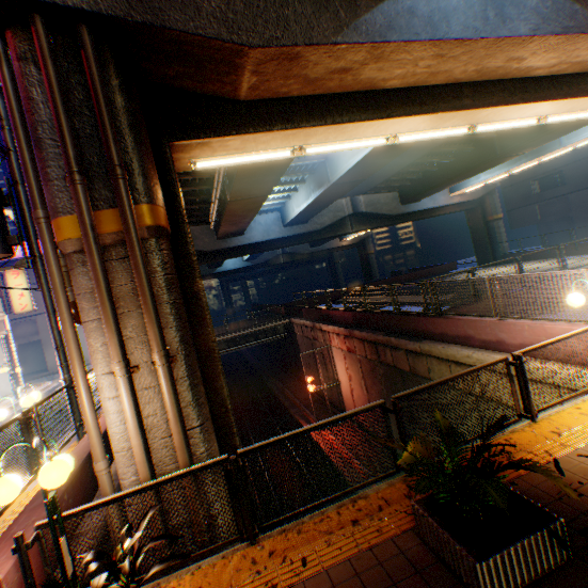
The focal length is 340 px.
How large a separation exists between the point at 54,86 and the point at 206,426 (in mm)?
5313

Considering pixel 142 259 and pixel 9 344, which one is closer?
pixel 142 259

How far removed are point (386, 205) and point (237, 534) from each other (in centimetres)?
2936

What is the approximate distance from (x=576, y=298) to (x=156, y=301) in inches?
298

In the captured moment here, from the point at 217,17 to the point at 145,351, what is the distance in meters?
5.02

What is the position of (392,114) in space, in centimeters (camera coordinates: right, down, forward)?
(209, -385, 723)

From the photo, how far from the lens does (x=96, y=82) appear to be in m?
4.65

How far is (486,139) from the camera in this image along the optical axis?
812 inches

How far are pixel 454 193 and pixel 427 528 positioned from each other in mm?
33237

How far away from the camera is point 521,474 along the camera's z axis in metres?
4.82

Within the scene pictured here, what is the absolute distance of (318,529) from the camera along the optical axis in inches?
183

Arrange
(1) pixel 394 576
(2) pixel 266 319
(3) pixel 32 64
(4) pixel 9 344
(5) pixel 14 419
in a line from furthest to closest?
(2) pixel 266 319, (4) pixel 9 344, (5) pixel 14 419, (3) pixel 32 64, (1) pixel 394 576

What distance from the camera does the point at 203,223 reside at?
85.0 ft

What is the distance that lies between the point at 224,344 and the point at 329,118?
2650 centimetres

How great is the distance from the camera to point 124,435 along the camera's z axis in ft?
16.5

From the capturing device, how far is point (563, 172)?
36.9 m

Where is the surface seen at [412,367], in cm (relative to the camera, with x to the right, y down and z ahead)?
(464, 287, 1357)

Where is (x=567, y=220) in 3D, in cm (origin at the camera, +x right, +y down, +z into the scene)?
(3345, -910, 4204)

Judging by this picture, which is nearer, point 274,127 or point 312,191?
point 274,127

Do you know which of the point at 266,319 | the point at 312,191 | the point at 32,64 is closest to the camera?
the point at 32,64

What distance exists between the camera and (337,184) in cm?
1787

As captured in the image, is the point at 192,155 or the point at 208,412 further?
the point at 192,155

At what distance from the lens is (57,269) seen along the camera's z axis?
205 inches
